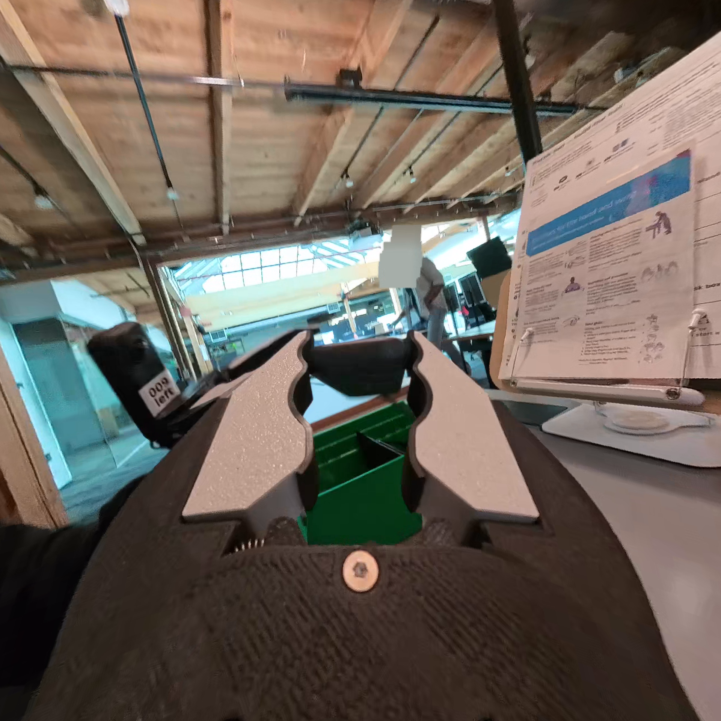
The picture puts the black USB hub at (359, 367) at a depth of 0.13 m.
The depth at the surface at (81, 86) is 2.43 m.
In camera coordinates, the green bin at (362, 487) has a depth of 0.33 m.
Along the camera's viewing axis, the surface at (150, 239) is 4.78 m out.
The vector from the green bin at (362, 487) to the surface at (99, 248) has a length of 5.97 m.
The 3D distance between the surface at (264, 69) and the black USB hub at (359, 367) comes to 3.75 m.
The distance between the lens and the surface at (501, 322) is 0.56 m.
